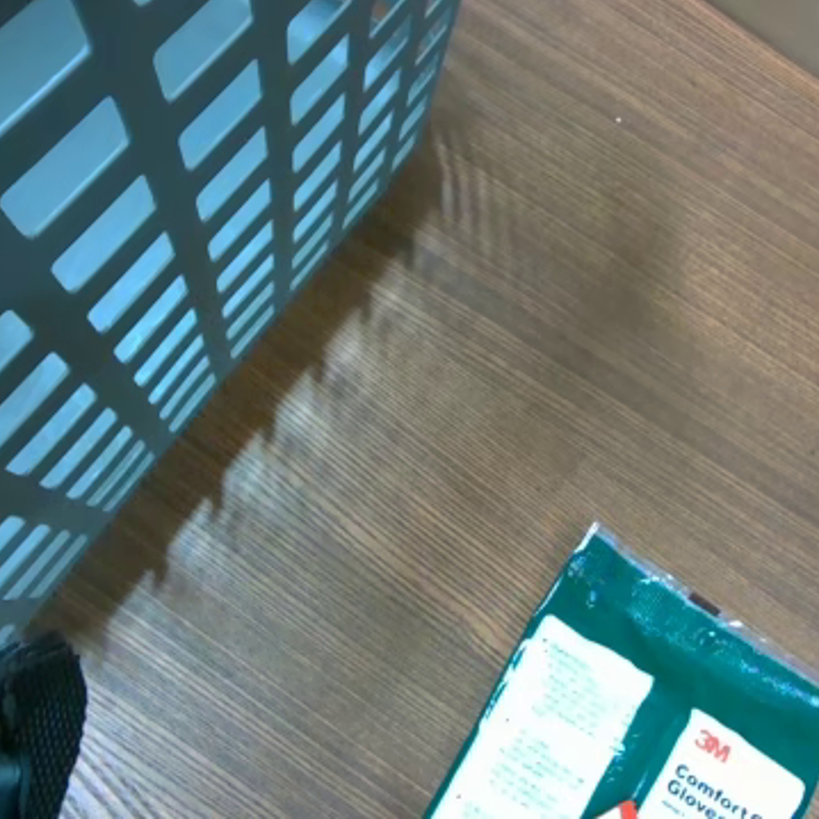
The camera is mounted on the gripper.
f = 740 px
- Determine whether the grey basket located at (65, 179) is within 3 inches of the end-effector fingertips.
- no
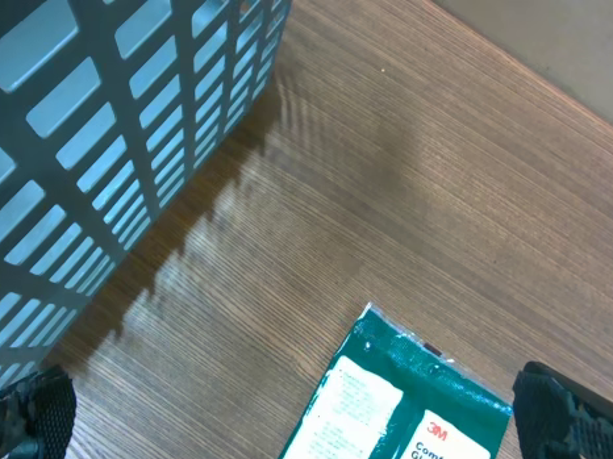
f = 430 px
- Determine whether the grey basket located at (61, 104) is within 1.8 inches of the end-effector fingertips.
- no
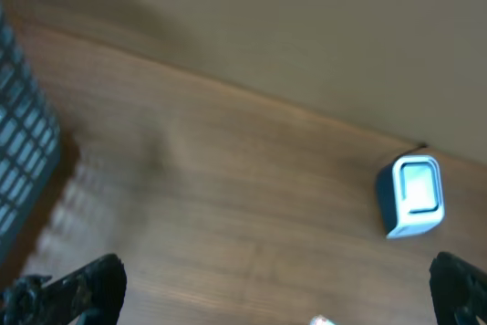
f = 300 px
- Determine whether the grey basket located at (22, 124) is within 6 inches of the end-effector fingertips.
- no
